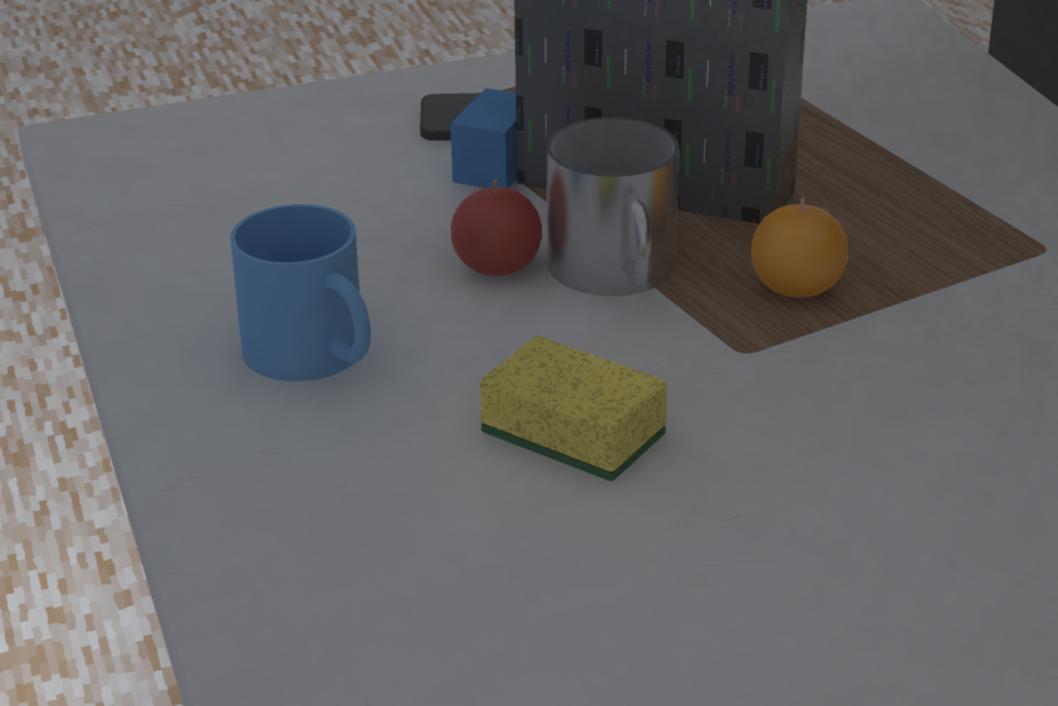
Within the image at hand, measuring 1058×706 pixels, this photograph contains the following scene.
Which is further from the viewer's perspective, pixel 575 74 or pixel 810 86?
pixel 810 86

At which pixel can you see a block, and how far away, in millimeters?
(485, 141), 1497 millimeters

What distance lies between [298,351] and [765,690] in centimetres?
39.9

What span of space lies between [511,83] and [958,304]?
0.468 metres

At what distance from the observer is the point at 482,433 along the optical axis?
124.9cm

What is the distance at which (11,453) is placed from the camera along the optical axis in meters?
2.711

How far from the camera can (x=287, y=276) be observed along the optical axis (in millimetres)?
1259

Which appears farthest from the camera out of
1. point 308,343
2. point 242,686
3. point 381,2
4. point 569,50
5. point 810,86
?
point 381,2

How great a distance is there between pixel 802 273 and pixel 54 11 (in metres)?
2.918

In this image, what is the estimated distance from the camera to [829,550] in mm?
1147

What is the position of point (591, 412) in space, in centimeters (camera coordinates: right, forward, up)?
(3.7, 119.7, -3.5)

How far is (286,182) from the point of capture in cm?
153.2

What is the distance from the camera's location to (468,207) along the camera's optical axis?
54.48 inches

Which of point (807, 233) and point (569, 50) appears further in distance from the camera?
point (569, 50)

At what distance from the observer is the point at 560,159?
1.404 metres

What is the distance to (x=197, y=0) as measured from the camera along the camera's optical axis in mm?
4014

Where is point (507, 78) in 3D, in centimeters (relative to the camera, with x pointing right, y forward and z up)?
(-1.7, 168.2, 22.6)

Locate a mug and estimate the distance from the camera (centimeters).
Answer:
[612,211], 135.0 centimeters

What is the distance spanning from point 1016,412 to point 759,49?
1.033 ft
